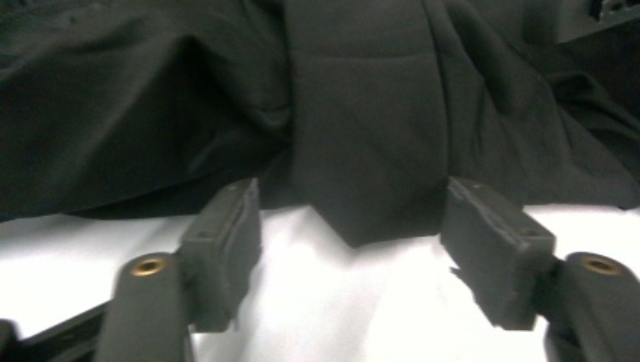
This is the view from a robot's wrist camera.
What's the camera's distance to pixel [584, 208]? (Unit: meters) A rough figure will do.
0.16 m
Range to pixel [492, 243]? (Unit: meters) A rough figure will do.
0.08 m
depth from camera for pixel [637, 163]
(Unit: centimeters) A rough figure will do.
16 cm
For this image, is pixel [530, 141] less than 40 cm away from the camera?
Yes
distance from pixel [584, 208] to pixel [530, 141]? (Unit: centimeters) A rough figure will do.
4 cm
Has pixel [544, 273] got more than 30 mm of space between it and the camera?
Yes
